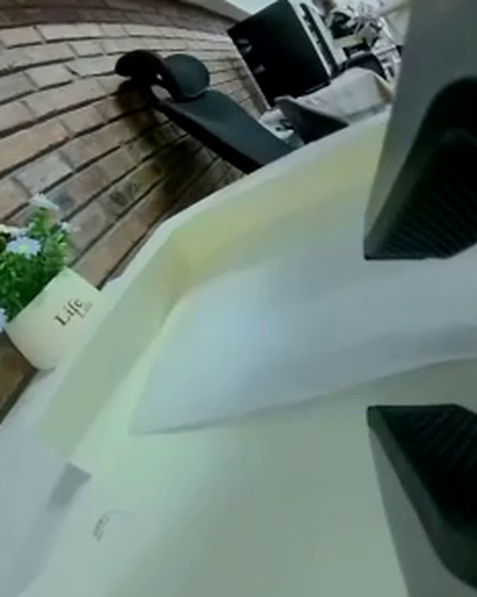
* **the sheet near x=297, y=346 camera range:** 15.6cm.
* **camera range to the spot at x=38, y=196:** 33.2cm.
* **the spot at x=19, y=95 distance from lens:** 42.6cm.
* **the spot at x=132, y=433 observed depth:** 16.7cm.
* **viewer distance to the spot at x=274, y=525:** 9.4cm.
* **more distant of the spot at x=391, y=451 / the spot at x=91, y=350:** The spot at x=91, y=350.
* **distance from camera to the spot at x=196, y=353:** 19.4cm.
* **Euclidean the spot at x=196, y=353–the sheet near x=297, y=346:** 6.9cm.
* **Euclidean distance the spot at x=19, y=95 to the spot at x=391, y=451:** 67.9cm.
